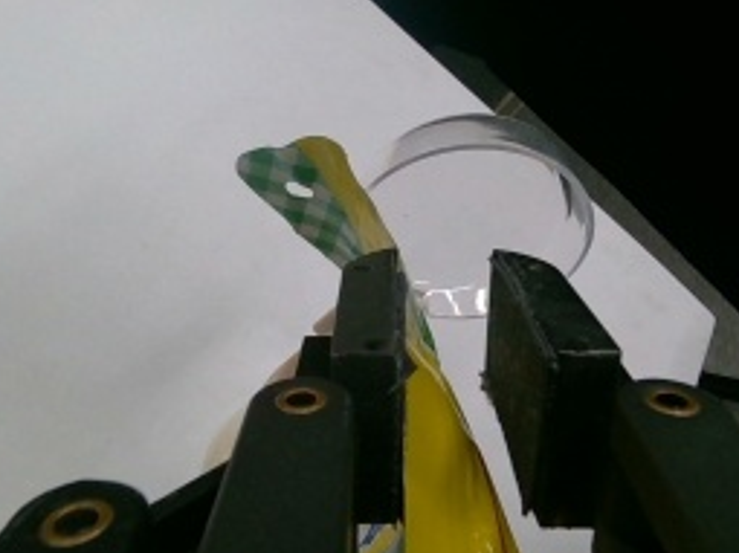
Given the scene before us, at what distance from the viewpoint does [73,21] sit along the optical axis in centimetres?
35.3

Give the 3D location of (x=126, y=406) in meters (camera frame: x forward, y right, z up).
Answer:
(0.275, -0.106, -0.057)

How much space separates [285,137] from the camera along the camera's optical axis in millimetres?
381

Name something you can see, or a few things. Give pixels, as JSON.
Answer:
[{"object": "cup", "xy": [494, 195]}]

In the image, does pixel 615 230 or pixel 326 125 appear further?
pixel 615 230

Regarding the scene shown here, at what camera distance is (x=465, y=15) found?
2.023ft

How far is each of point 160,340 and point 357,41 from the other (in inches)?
10.43

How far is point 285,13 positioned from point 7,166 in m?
0.214

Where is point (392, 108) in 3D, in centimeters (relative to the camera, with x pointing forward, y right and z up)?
(43.5, 1.6, 11.5)

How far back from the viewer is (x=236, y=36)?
401mm

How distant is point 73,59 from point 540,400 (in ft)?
1.129

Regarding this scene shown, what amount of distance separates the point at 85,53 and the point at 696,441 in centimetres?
36.6

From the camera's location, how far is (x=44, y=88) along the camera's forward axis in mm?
327

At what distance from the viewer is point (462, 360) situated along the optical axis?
363 mm

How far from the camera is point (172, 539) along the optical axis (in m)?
0.067

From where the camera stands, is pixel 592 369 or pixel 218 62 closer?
pixel 592 369

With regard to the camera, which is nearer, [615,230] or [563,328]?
[563,328]

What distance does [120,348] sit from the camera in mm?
284
